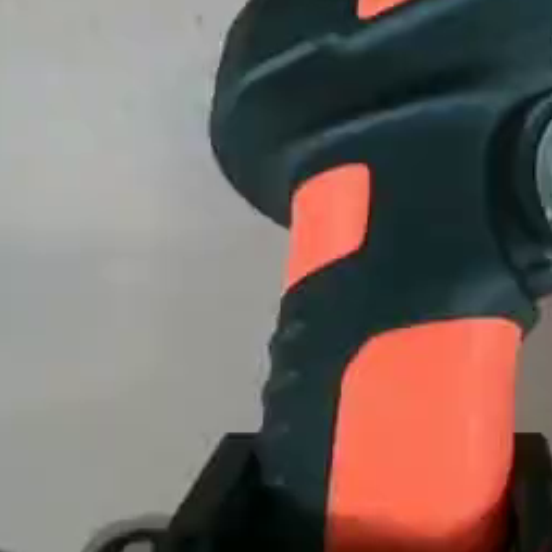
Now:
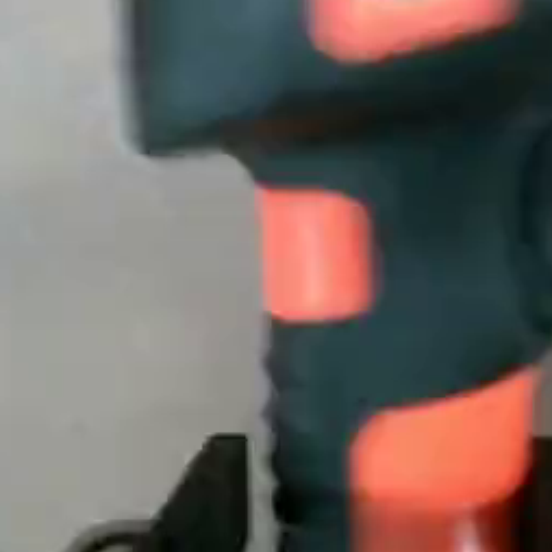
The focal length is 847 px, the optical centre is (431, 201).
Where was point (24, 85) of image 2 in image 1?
[52, 256]
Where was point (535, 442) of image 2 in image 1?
on the gripper
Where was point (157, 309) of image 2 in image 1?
[139, 425]
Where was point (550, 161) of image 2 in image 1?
moved
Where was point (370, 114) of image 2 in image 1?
moved
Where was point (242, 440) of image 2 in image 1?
on the gripper
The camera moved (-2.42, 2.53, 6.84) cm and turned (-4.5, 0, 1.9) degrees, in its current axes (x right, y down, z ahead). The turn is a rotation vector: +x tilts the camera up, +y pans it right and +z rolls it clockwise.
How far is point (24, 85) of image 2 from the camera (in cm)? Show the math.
Match in image 1: (52, 256)
Lens distortion: small
Corrected for the turn = (52, 256) rotated by (4.5, 0, -1.9) degrees = (54, 202)
Disparity in y = 202 - 85 = 117 px
Pixels from centre = 202 - 201 = 1 px
Depth = (focal length · move down - pixels from centre · move ahead) / disparity = (847 · 2.53 - 1 · 6.84) / 117 = (2142.91 - 6.84) / 117 = 2136.07 / 117 = 18.3 cm
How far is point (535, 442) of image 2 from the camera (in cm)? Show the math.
Match in image 1: it moves with the camera, so can't triangulate
Estimated depth ≈ 13.8 cm
